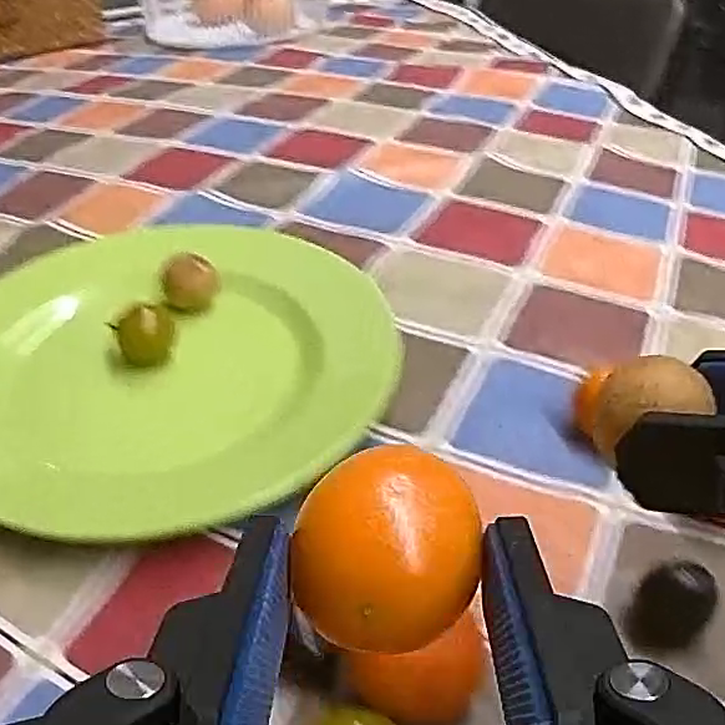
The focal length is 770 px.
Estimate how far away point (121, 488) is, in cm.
26.6
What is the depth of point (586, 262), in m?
0.433
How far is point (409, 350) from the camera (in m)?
0.358
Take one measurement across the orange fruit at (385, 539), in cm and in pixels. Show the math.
Actual size ≈ 3.5 cm
Endpoints: (381, 651), (389, 444)
Apparent size = sqrt((389 - 381)^2 + (651 - 444)^2) = 207 px
